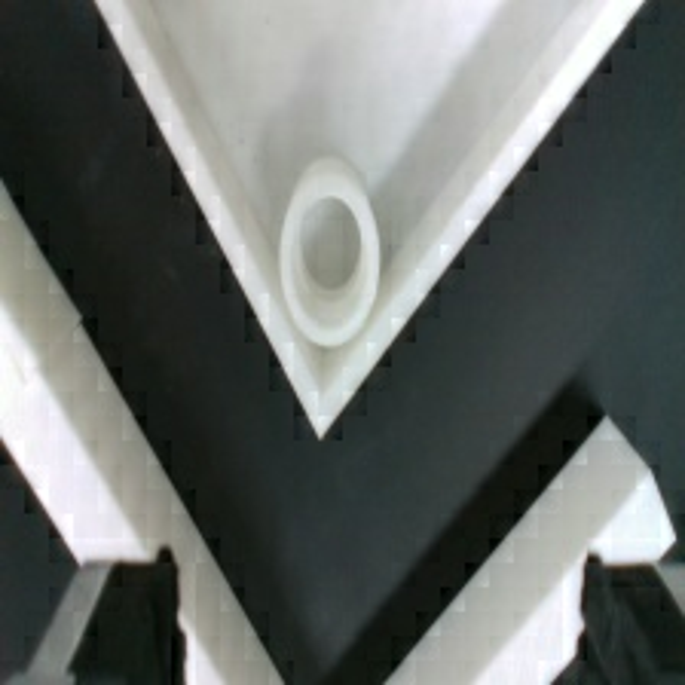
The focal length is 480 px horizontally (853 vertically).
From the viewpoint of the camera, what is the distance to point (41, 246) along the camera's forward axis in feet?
0.581

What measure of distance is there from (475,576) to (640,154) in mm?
114

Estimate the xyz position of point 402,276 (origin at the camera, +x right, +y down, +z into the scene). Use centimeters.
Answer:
(1.8, -1.1, 16.0)

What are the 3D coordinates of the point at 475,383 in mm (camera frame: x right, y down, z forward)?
(51, 11, 193)

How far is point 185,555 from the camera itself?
0.183 m

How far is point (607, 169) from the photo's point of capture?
18.1 cm

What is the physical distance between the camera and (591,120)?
0.178 metres

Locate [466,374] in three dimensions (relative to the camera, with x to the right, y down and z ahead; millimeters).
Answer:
(47, 8, 192)

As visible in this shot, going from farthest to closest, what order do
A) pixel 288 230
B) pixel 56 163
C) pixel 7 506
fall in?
1. pixel 7 506
2. pixel 56 163
3. pixel 288 230

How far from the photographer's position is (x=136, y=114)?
17.1 centimetres

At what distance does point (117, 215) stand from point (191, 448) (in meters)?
0.057

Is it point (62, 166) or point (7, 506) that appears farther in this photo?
point (7, 506)

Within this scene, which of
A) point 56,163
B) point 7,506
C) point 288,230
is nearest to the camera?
point 288,230

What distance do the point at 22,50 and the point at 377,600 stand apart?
177 millimetres

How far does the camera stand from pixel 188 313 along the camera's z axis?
184 millimetres

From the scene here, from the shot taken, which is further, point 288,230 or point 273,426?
point 273,426

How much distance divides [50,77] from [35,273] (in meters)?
0.039

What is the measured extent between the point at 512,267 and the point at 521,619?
75 millimetres

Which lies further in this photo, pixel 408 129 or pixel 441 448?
pixel 441 448

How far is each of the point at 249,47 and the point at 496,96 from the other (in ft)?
0.289

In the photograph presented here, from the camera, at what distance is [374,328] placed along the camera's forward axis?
15.9cm

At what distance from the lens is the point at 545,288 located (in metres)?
0.188

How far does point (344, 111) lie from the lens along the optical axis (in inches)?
6.79
